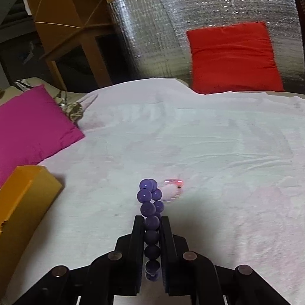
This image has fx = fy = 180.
- Estimate the distance from the camera to the box at (8,231). Roughly is fine. Reply in plain English.
- It's 226 millimeters away.
- Estimate the distance from the camera to the red cushion at (231,57). Roughly is fine. Reply in plain English.
- It's 647 millimeters away.
- Estimate the distance from the camera to the point at (97,57). Roughly is fine. Reply in plain English.
- It's 875 millimeters away.
- Estimate the distance from the camera to the point at (20,66). Roughly is fine. Reply in plain English.
- It's 3314 millimeters away.
